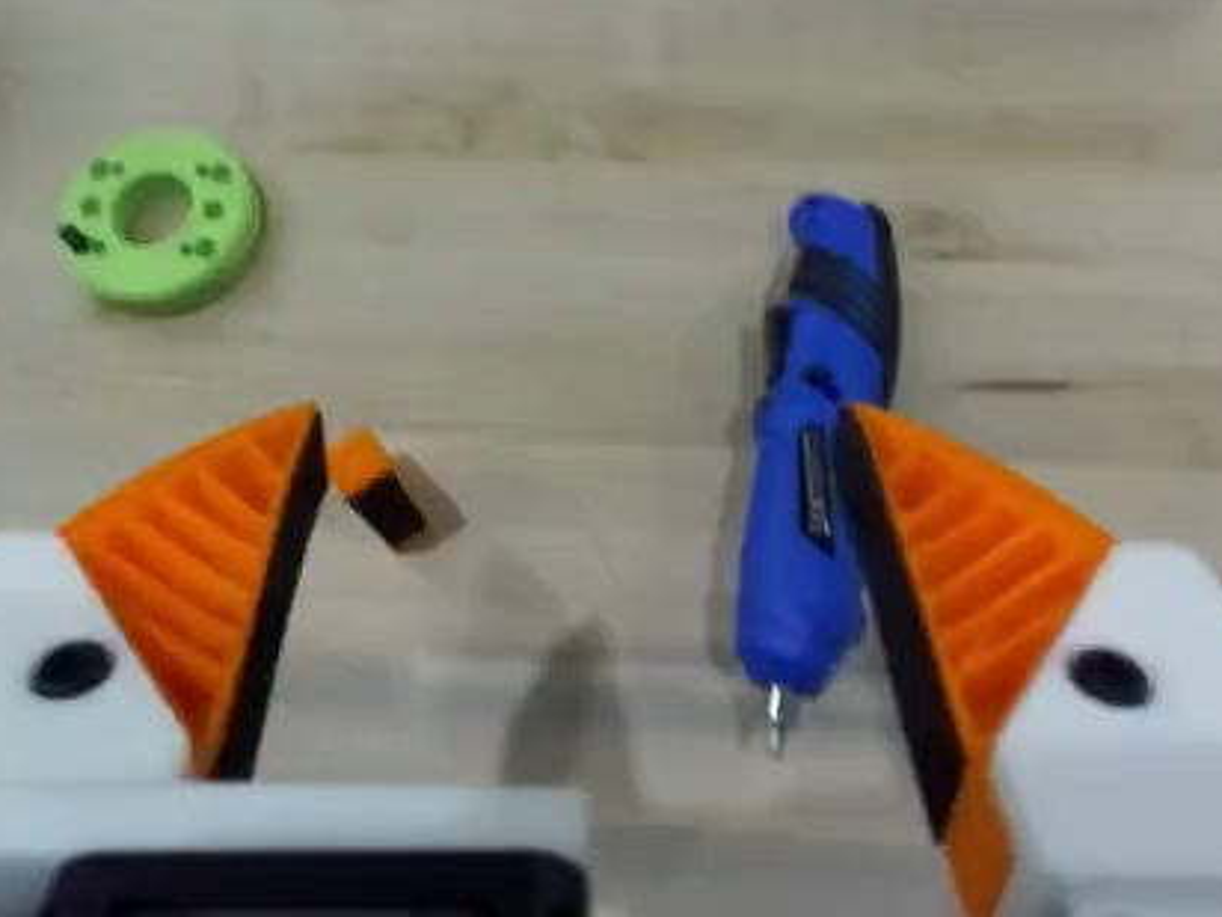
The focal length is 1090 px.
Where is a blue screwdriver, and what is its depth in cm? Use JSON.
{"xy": [831, 336], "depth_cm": 43.5}
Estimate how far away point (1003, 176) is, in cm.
49.9
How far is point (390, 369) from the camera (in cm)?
48.0
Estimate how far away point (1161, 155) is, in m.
0.50
